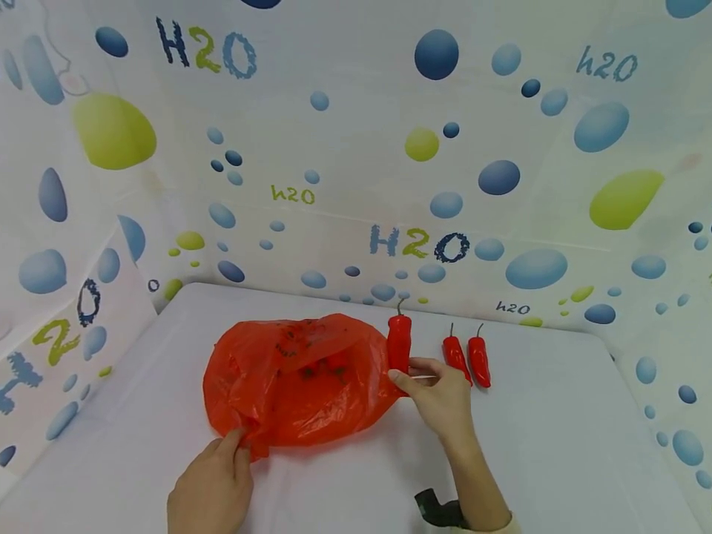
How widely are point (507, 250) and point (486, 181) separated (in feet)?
0.59

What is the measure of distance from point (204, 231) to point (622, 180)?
2.589 feet

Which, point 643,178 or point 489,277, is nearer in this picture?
point 643,178

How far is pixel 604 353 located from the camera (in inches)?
30.68

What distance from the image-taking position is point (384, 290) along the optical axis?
0.82 metres

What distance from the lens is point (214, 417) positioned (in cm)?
57.6

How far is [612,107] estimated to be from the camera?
465mm

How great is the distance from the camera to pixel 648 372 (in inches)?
25.56

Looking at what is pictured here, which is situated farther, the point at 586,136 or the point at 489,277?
the point at 489,277

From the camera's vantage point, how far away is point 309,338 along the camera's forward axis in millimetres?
626

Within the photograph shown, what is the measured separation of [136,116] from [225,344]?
42.8 cm

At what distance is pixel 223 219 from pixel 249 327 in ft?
0.83

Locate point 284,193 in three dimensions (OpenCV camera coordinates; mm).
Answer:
(-126, -146, 655)

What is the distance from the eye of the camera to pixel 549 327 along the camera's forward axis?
33.11 inches

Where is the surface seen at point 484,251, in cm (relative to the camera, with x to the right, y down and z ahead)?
(25.9, -3.4, 69.1)

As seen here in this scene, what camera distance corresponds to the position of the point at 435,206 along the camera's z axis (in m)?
0.62

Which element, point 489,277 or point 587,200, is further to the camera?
point 489,277

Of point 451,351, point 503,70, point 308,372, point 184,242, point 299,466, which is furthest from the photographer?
point 184,242

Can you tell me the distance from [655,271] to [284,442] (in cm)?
79.0

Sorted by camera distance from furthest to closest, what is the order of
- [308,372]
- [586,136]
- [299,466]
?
[308,372], [299,466], [586,136]

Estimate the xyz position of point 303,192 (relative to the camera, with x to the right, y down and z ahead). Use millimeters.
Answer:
(-93, -147, 651)

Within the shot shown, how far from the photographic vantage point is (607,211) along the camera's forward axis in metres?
0.58

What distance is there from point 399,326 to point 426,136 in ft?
1.06
